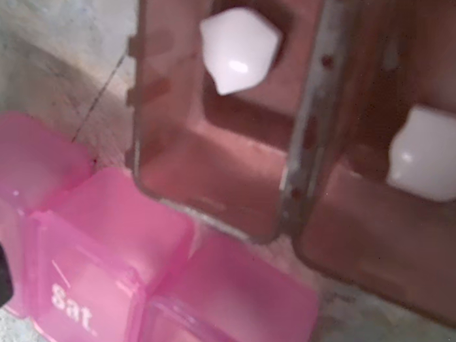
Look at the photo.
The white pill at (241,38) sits 7.4cm from the camera.
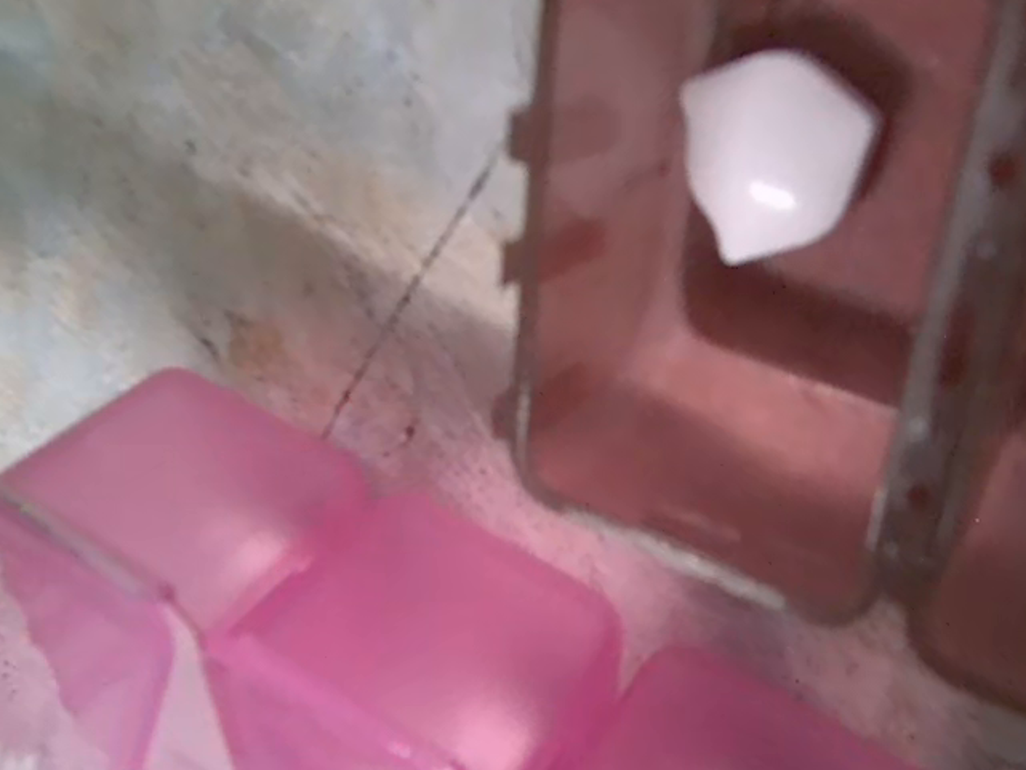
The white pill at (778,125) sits 7.5cm from the camera.
